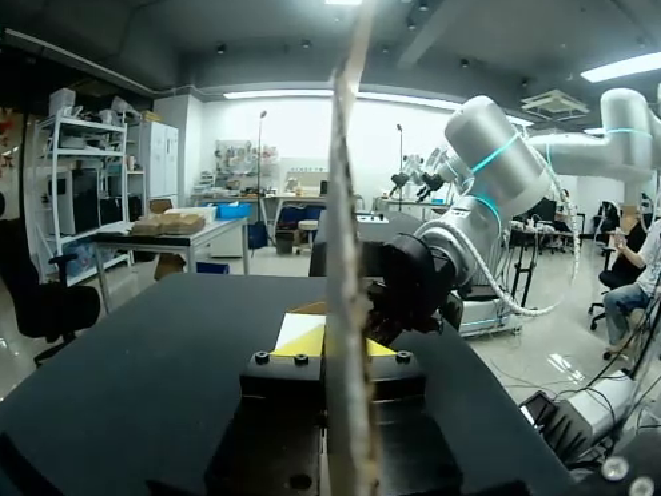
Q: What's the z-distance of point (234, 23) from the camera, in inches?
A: 112.7 in
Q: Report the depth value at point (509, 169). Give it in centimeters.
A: 33.3 cm
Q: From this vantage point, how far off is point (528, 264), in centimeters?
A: 299.9 cm
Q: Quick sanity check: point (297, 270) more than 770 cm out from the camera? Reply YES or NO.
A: NO
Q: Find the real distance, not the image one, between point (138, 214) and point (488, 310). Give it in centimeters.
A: 395.5 cm
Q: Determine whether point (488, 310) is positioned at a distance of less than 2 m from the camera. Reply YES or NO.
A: YES
